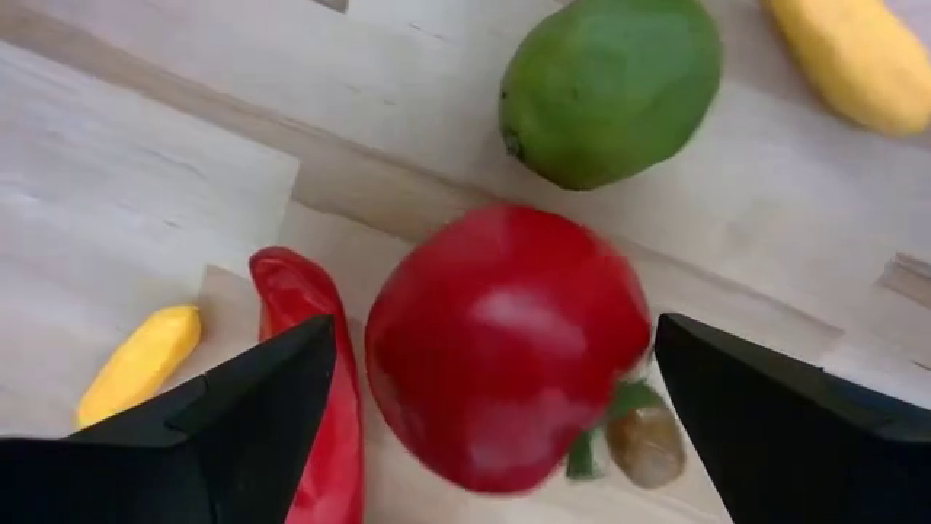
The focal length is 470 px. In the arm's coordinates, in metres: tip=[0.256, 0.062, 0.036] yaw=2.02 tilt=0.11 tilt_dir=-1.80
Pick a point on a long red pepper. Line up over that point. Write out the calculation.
Long red pepper: at (342, 422)
Going straight down, the gripper lands at: (507, 338)
Gap right in the picture ≈ -0.046 m
Gap up in the picture ≈ -0.036 m
Picture right, in the arm's axes = (cos(yaw), sin(yaw)) = (cos(2.02), sin(2.02)) = (-0.434, 0.901)
Picture up, in the arm's axes = (-sin(yaw), cos(yaw)) = (-0.901, -0.434)
Move = gap right × picture right + gap up × picture up = -0.046 × (-0.434, 0.901) + (-0.036) × (-0.901, -0.434) = (0.052, -0.026) m
Goal = tip + move = (0.256, 0.062) + (0.052, -0.026) = (0.308, 0.036) m
Distance to move = √(0.052² + (-0.026)²) = 0.058 m
Lined up before the move (within 0.02 m)? 0.058 ≥ 0.02, so no
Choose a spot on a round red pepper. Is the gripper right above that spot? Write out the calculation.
Round red pepper: at (501, 342)
Going straight down, the gripper lands at: (507, 338)
Gap right in the picture ≈ -0.001 m
Gap up in the picture ≈ 0.007 m
Picture right, in the arm's axes = (cos(yaw), sin(yaw)) = (cos(2.02), sin(2.02)) = (-0.434, 0.901)
Picture up, in the arm's axes = (-sin(yaw), cos(yaw)) = (-0.901, -0.434)
Move = gap right × picture right + gap up × picture up = -0.001 × (-0.434, 0.901) + 0.007 × (-0.901, -0.434) = (-0.006, -0.004) m
Goal = tip + move = (0.256, 0.062) + (-0.006, -0.004) = (0.250, 0.058) m
Distance to move = √((-0.006)² + (-0.004)²) = 0.007 m
Lined up (within 0.02 m)? 0.007 < 0.02, so yes
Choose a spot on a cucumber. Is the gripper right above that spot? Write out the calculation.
Cucumber: at (611, 88)
Going straight down, the gripper lands at: (507, 338)
Gap right in the picture ≈ 0.021 m
Gap up in the picture ≈ 0.055 m
Picture right, in the arm's axes = (cos(yaw), sin(yaw)) = (cos(2.02), sin(2.02)) = (-0.434, 0.901)
Picture up, in the arm's axes = (-sin(yaw), cos(yaw)) = (-0.901, -0.434)
Move = gap right × picture right + gap up × picture up = 0.021 × (-0.434, 0.901) + 0.055 × (-0.901, -0.434) = (-0.059, -0.005) m
Goal = tip + move = (0.256, 0.062) + (-0.059, -0.005) = (0.197, 0.057) m
Distance to move = √((-0.059)² + (-0.005)²) = 0.059 m
Lined up (within 0.02 m)? 0.059 ≥ 0.02, so no
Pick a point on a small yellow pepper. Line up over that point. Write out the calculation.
Small yellow pepper: at (138, 363)
Going straight down, the gripper lands at: (507, 338)
Gap right in the picture ≈ -0.116 m
Gap up in the picture ≈ -0.027 m
Picture right, in the arm's axes = (cos(yaw), sin(yaw)) = (cos(2.02), sin(2.02)) = (-0.434, 0.901)
Picture up, in the arm's axes = (-sin(yaw), cos(yaw)) = (-0.901, -0.434)
Move = gap right × picture right + gap up × picture up = -0.116 × (-0.434, 0.901) + (-0.027) × (-0.901, -0.434) = (0.075, -0.093) m
Goal = tip + move = (0.256, 0.062) + (0.075, -0.093) = (0.331, -0.031) m
Distance to move = √(0.075² + (-0.093)²) = 0.119 m
Lined up before the move (within 0.02 m)? 0.119 ≥ 0.02, so no
